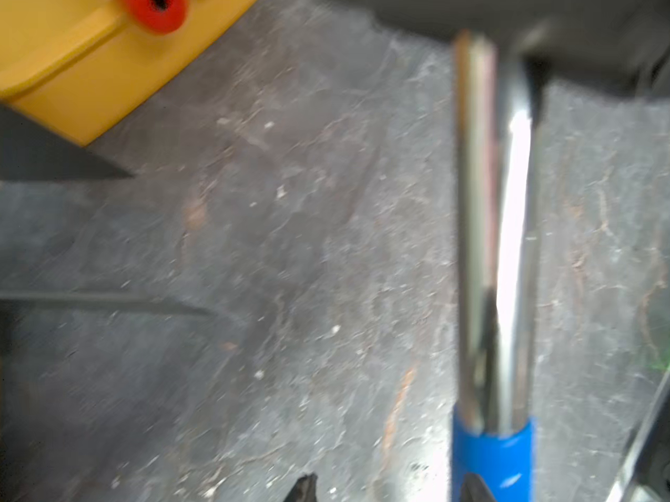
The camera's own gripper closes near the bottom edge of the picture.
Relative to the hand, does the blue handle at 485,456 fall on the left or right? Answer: Looks like right.
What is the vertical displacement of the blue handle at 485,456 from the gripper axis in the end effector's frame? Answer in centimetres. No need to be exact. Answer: Around 1 centimetre up, I think.
